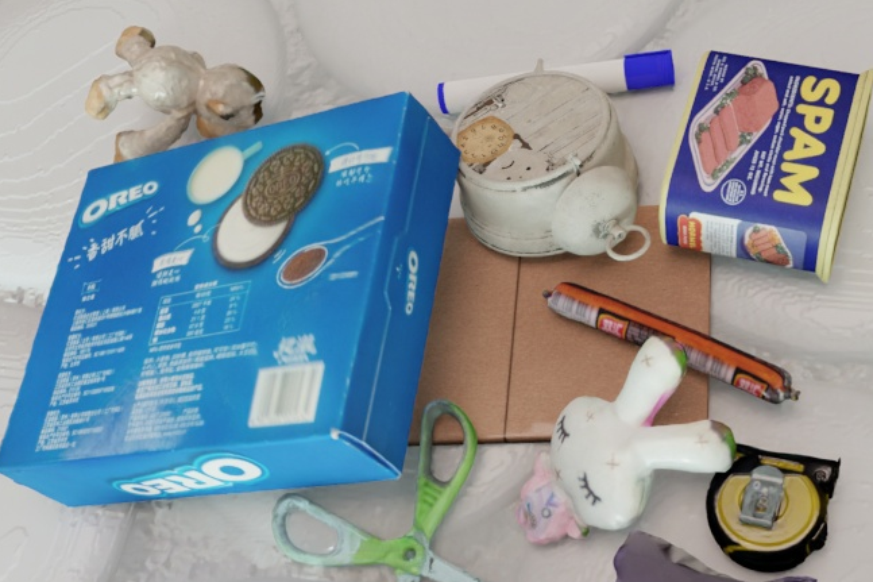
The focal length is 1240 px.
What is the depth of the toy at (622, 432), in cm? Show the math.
Edge pixels: (531, 543), (722, 423)
Physical size ≈ 11.2 cm
Size in pixels = √((722 - 531)² + (543 - 423)²) = 226 px
Distance from the camera = focal length × physical size / size in pixels = 1240 × 11.2 / 226 = 61.5 cm
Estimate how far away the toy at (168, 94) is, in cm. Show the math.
Edge pixels: (86, 96), (265, 96)
Physical size ≈ 11.1 cm
Size in pixels = 265 - 86 = 179 px
Distance from the camera = focal length × physical size / size in pixels = 1240 × 11.1 / 179 = 76.9 cm
